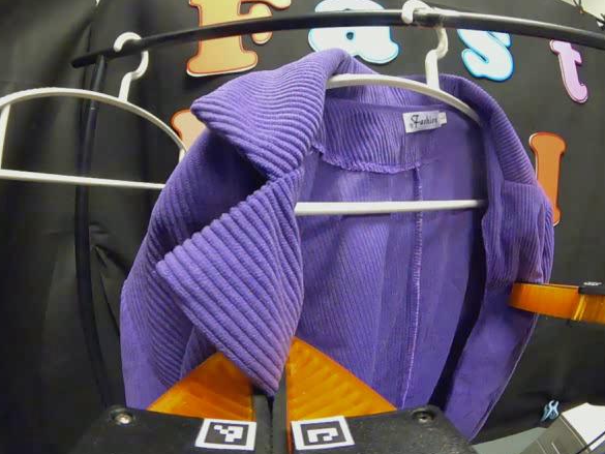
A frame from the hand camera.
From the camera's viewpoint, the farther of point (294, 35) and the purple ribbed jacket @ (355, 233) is point (294, 35).
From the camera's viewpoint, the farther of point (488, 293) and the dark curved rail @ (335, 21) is point (488, 293).
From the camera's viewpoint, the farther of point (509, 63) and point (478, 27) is point (509, 63).
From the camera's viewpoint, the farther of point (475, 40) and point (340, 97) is point (475, 40).
